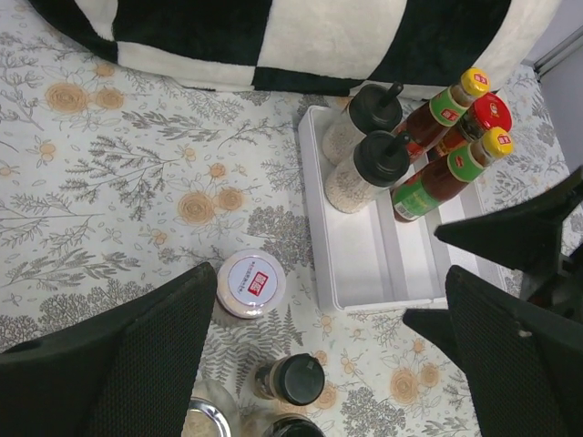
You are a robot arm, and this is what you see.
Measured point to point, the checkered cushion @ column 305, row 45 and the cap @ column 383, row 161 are one hundred sixty-two millimetres apart.
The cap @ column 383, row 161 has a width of sixty-five millimetres.
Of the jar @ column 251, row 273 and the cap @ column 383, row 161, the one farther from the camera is the cap.
